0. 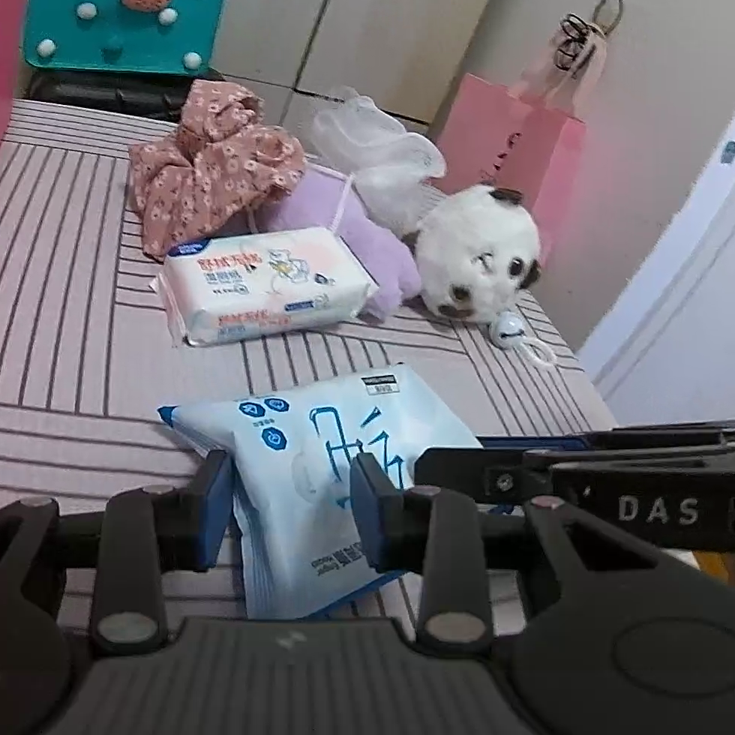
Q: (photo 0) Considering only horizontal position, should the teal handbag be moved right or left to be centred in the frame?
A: Right
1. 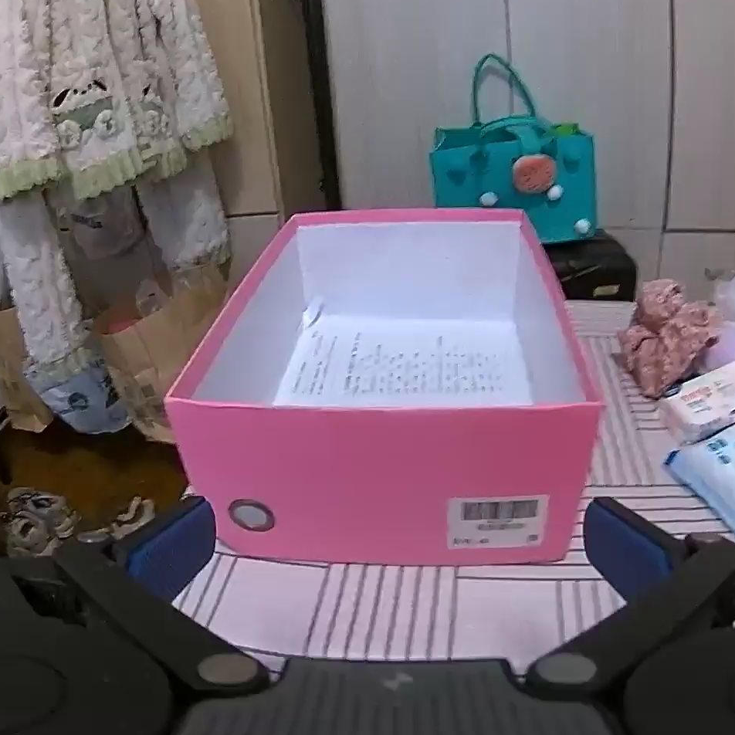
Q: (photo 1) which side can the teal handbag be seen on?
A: Right
